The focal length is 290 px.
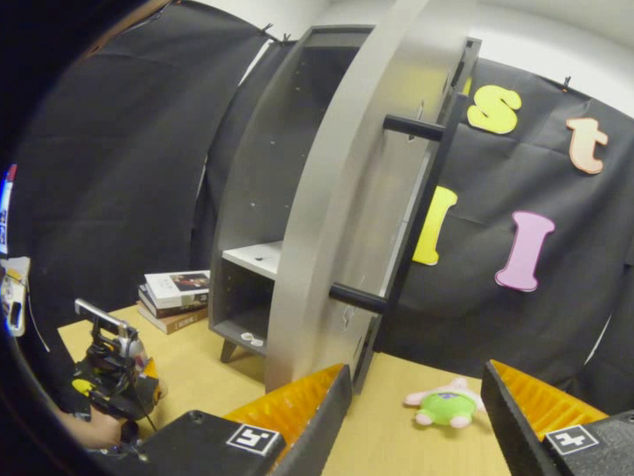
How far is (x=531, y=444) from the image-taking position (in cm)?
4.3

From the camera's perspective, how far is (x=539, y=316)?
2.371 ft

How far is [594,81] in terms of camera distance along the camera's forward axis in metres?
0.566

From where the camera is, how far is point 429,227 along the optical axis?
2.912 ft

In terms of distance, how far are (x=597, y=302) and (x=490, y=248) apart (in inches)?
20.36

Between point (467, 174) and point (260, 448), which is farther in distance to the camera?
point (467, 174)

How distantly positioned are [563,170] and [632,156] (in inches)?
15.31

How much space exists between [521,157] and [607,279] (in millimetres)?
625

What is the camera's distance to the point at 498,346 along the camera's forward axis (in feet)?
2.588

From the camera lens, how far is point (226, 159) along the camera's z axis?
95.0 cm

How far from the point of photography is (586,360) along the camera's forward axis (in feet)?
1.987

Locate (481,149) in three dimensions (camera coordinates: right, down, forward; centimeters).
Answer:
(54.3, -37.2, 81.3)

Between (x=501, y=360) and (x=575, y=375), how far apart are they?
37.4 cm

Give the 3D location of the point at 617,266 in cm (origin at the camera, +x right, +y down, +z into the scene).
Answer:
(106.1, 9.4, 56.6)

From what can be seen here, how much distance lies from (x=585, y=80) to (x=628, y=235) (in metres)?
0.799

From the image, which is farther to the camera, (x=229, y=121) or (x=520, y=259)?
(x=229, y=121)

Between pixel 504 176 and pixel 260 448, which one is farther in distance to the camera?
pixel 504 176

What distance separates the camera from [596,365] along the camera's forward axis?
533 millimetres

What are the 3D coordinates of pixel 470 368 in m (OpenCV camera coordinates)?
(0.548, 0.570, 0.833)

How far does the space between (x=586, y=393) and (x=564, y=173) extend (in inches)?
38.79

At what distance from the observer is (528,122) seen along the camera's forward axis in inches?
28.75
